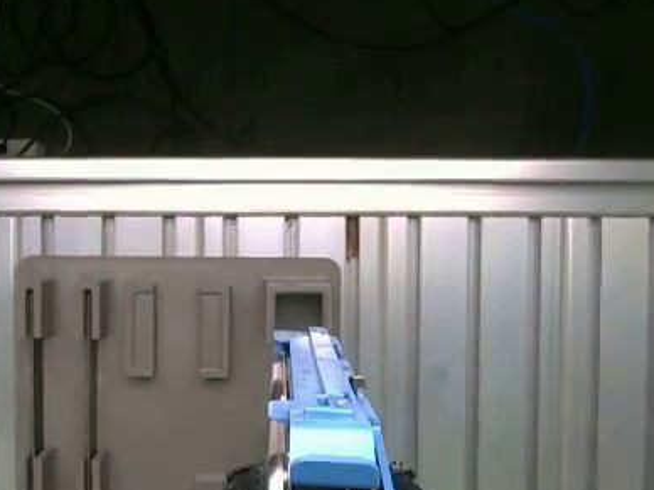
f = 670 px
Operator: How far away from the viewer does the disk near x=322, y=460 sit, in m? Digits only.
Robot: 0.127
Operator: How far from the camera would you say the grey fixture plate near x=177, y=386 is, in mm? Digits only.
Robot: 422
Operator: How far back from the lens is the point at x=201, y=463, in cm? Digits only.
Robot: 42.6
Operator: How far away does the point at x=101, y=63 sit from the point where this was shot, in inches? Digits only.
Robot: 48.5
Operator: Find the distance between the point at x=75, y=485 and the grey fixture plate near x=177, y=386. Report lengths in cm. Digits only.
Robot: 9.1
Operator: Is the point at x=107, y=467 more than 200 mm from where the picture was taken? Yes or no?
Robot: Yes.
